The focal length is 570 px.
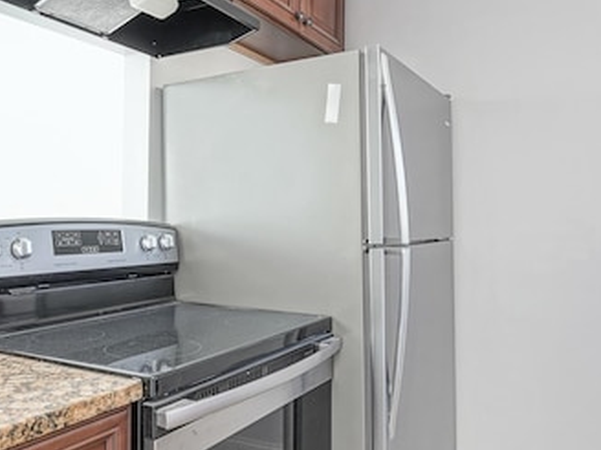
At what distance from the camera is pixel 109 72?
6.54 ft

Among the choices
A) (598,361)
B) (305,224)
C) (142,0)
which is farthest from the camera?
(598,361)

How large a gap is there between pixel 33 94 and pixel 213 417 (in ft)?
4.64

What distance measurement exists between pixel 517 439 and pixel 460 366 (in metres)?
0.33

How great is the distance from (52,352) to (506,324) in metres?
1.77

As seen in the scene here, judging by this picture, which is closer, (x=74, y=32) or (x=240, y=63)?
(x=74, y=32)

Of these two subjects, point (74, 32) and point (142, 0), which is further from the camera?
point (74, 32)

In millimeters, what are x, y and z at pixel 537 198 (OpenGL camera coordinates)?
(910, 105, -2279)

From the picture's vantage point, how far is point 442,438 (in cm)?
220

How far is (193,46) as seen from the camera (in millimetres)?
1806

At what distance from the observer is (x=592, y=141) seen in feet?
7.19

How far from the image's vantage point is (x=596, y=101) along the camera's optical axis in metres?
2.19

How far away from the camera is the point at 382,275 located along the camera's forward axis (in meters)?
1.64

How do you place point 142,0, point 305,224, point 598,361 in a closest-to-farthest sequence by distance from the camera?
point 142,0
point 305,224
point 598,361

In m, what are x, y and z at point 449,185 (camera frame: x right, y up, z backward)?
(0.60, 0.16, -2.36)

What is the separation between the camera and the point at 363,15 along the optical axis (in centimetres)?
261

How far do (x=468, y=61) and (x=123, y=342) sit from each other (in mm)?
1832

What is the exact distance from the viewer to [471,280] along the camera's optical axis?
238 centimetres

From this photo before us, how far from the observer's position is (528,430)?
228cm

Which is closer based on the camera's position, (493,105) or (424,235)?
(424,235)

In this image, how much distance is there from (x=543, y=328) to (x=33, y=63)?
212 cm

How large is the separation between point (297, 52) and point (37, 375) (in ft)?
6.04

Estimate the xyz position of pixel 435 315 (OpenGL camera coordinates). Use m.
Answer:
(0.48, -0.33, -2.11)
